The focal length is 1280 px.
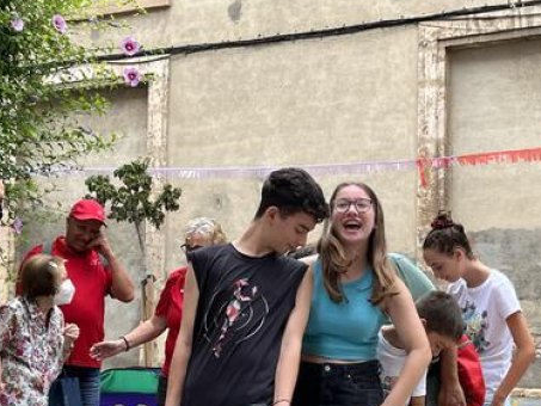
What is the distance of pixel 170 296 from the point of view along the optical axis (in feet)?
23.0

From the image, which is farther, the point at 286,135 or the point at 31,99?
the point at 286,135

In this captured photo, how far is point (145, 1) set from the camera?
20.7 meters

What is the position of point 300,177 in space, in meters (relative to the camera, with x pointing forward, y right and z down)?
(4.33, 0.10, -0.09)

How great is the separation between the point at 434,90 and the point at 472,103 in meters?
0.57

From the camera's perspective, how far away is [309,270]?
14.5ft

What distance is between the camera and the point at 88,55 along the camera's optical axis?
10.1 metres

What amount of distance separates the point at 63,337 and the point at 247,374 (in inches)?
109

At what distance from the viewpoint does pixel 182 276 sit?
6954mm

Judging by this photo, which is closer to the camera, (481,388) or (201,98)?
(481,388)

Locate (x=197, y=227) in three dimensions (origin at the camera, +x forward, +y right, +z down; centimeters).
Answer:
(698, -39, 13)

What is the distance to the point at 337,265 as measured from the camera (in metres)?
4.36

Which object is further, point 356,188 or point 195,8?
point 195,8

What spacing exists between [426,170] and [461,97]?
46.2 inches

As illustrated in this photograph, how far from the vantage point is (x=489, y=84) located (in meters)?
17.5

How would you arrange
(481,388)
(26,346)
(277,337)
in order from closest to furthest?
(277,337) → (481,388) → (26,346)

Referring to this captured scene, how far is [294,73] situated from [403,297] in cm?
1478

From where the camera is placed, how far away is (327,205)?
14.5ft

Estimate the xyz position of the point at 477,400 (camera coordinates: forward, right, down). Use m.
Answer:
(5.53, 0.90, 0.86)

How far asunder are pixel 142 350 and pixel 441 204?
5.14 meters

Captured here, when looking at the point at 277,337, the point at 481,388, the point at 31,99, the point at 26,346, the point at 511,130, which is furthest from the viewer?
the point at 511,130

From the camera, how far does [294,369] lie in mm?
4246

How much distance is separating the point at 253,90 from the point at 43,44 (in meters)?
11.0
